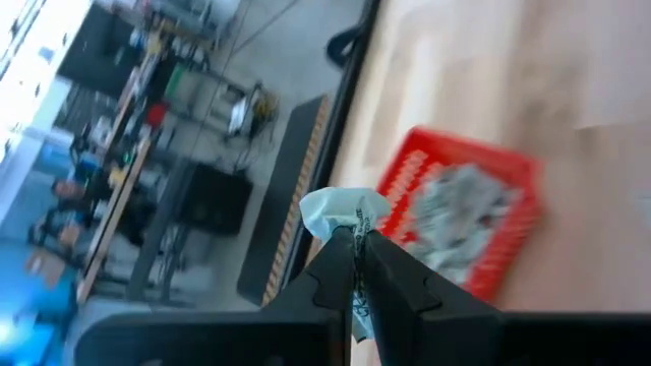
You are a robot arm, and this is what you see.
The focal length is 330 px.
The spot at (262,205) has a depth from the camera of 2.38 m.
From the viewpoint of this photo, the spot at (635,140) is 0.20 m away.
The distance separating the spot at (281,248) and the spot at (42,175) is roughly 2.35 m.
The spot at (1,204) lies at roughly 2.68 m from the camera.
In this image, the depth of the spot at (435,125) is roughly 0.33 m.
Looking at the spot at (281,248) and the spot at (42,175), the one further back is the spot at (42,175).
